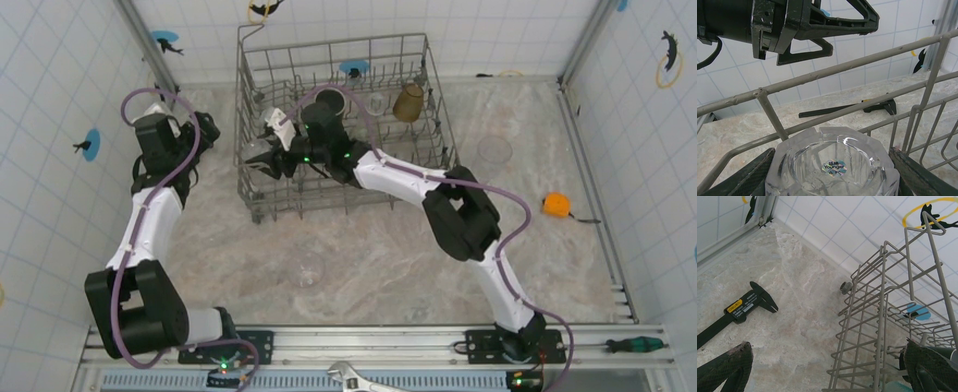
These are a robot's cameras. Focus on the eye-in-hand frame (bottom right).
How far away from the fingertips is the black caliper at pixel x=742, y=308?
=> Looks like 22.7 cm.
